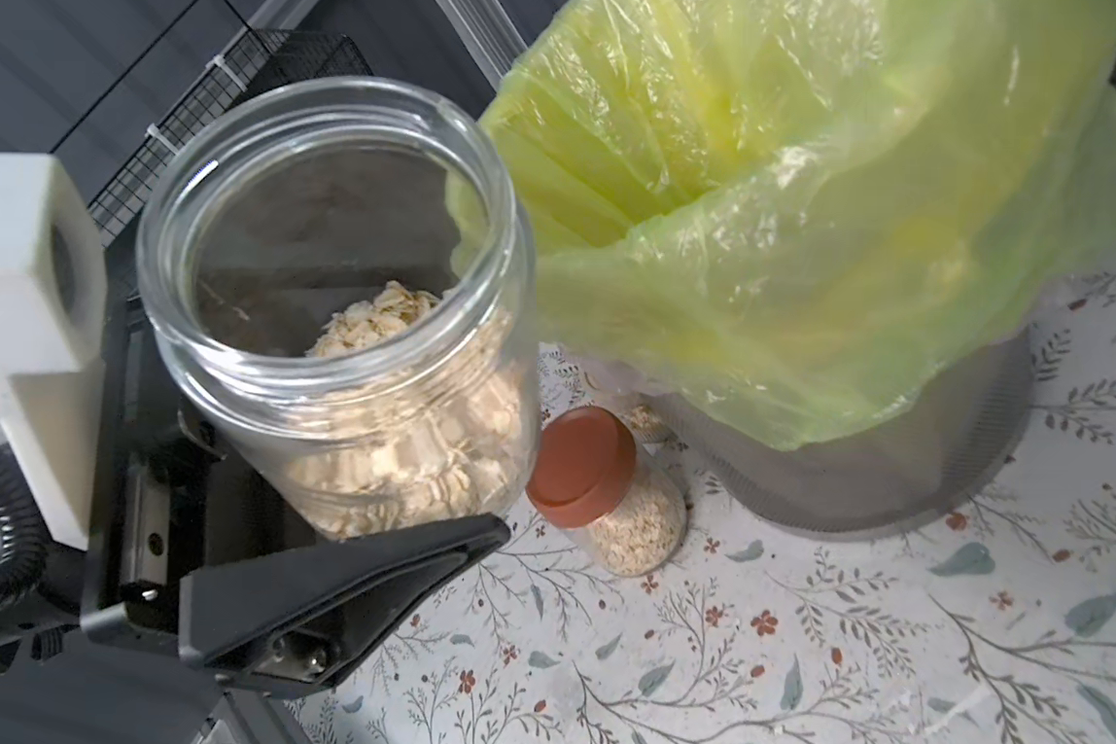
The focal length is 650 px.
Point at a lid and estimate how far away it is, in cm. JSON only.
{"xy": [586, 453], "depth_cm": 44.9}
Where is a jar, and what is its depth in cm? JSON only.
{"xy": [301, 201], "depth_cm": 16.4}
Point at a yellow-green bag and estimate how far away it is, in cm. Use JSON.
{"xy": [710, 113], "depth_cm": 40.5}
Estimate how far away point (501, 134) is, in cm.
37.9
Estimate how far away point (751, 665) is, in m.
0.423
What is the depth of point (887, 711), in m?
0.367
